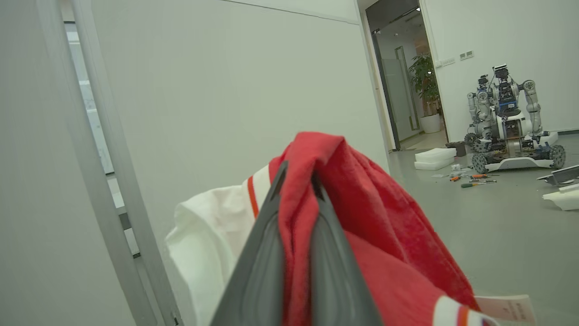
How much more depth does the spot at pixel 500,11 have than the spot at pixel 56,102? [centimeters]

224 cm.

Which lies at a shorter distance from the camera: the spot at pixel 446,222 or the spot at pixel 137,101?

The spot at pixel 137,101.

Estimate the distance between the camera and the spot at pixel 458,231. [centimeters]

134 cm.

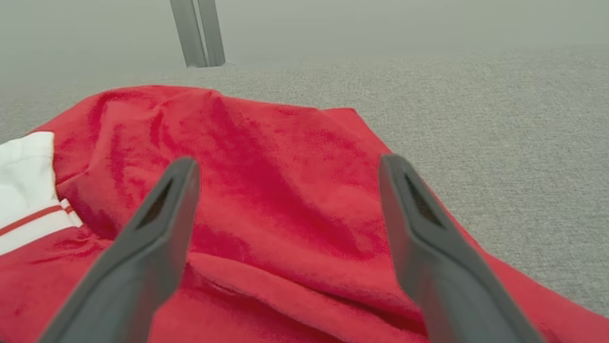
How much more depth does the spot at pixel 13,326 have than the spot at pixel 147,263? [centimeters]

11 cm.

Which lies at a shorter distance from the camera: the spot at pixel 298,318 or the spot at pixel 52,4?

The spot at pixel 298,318.

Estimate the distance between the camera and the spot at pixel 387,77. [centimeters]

42 cm.

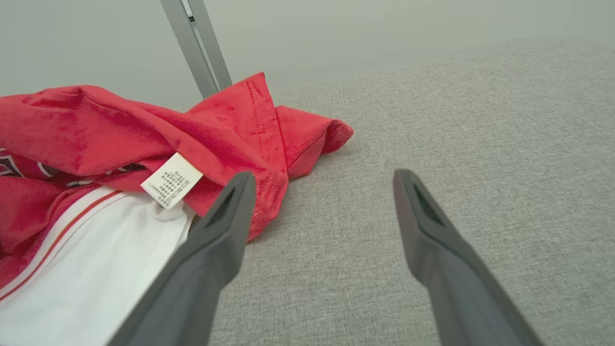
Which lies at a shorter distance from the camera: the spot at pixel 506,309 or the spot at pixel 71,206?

The spot at pixel 506,309.

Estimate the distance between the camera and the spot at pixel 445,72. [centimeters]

37 cm.

